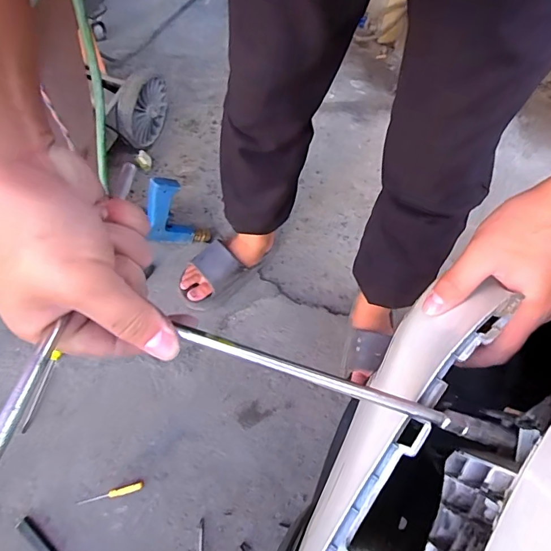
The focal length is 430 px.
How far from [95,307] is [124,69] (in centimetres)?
137.6

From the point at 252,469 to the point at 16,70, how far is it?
0.784m

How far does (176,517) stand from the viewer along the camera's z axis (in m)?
0.774

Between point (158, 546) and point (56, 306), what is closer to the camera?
point (56, 306)

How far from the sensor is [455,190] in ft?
1.882

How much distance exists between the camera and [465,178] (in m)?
0.568

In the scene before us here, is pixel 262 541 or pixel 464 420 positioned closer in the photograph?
pixel 464 420

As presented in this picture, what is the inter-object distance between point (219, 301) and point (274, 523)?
45.6cm

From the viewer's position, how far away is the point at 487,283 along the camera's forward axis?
12.06 inches

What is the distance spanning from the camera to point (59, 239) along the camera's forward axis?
0.608ft

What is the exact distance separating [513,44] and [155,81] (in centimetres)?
85.2

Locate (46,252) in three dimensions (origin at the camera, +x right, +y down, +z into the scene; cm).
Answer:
(-9.9, -1.0, 18.4)

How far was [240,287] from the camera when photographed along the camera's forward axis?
1.004 m

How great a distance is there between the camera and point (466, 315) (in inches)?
11.67

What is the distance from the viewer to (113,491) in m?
0.795

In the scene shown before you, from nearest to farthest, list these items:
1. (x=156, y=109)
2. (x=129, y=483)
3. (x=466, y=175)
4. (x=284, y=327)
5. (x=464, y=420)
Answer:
(x=464, y=420), (x=466, y=175), (x=129, y=483), (x=284, y=327), (x=156, y=109)

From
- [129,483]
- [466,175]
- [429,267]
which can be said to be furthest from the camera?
[129,483]

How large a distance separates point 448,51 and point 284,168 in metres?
0.315

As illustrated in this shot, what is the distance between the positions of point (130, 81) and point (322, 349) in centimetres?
76.8

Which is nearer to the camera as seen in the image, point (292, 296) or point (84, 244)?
point (84, 244)

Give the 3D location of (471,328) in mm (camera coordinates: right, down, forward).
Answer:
(128, 35, 279)

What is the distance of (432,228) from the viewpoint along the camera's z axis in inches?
25.59

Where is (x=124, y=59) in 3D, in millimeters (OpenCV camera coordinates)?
(-469, -673, 1329)
